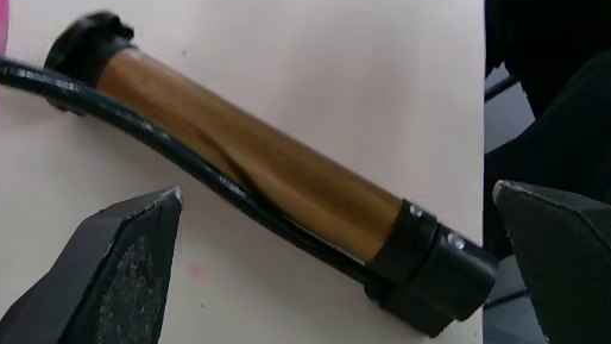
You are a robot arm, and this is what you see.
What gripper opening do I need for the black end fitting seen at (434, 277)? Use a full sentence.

To fit around the black end fitting seen at (434, 277), the fingers should spread 4.2 centimeters.

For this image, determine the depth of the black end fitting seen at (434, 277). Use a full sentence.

The black end fitting seen at (434, 277) is at a depth of 17.1 centimeters.

